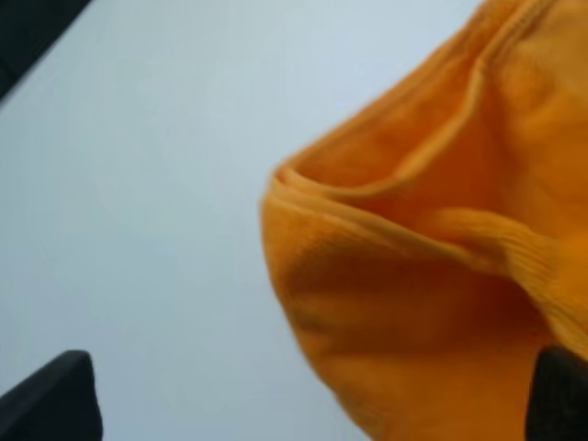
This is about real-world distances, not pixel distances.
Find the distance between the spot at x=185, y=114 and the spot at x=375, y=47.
Approximately 5.3 inches.
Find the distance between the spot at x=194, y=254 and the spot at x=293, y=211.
Approximately 6.7 inches.
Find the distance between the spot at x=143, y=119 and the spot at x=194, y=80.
Approximately 1.9 inches.
